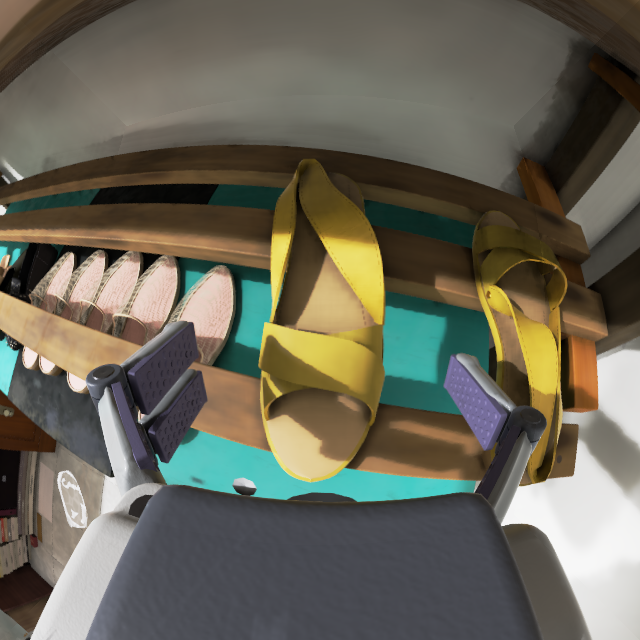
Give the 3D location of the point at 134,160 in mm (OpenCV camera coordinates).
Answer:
(-246, -211, 283)

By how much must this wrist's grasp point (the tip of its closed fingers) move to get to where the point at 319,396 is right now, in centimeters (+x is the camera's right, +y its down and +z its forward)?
(-0.2, 2.4, 4.0)

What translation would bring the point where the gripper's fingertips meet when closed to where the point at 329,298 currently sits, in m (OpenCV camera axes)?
(0.005, -0.037, 0.060)

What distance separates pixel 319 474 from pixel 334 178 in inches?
8.76

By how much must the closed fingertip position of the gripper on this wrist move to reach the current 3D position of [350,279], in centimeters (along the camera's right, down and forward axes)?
(1.8, -4.9, 5.0)

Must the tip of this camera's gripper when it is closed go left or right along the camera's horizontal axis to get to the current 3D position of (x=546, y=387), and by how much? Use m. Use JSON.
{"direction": "right", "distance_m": 0.139}

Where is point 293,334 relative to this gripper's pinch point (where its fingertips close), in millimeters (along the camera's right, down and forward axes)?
(-15, -16, 13)

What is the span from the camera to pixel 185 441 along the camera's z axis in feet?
1.024

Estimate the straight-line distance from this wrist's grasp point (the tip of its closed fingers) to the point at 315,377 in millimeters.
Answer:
12

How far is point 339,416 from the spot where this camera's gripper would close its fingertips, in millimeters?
51

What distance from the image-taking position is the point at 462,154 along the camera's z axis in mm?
380

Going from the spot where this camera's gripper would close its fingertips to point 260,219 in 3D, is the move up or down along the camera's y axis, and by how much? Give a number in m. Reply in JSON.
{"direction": "up", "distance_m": 0.109}

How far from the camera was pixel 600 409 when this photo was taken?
1.151ft

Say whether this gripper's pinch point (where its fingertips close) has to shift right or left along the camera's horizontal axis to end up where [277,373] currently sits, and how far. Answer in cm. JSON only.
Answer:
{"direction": "left", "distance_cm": 2.4}

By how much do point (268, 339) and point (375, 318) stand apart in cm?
7.3

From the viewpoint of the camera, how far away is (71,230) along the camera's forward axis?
24.3 cm

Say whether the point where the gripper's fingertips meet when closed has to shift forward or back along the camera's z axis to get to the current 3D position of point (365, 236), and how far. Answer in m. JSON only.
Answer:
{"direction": "forward", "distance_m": 0.039}

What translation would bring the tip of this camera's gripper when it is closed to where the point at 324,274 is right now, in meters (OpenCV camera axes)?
(0.001, -0.054, 0.063)

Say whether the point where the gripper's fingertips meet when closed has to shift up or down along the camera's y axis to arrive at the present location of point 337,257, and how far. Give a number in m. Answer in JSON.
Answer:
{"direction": "up", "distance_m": 0.062}

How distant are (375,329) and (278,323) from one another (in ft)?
0.221
